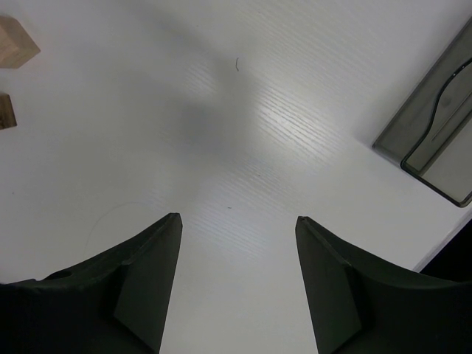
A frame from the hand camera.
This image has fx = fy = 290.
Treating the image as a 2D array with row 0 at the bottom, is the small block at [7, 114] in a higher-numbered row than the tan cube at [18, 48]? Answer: no
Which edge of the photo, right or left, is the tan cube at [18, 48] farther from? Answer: right
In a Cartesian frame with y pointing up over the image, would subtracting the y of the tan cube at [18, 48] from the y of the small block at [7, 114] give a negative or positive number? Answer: negative
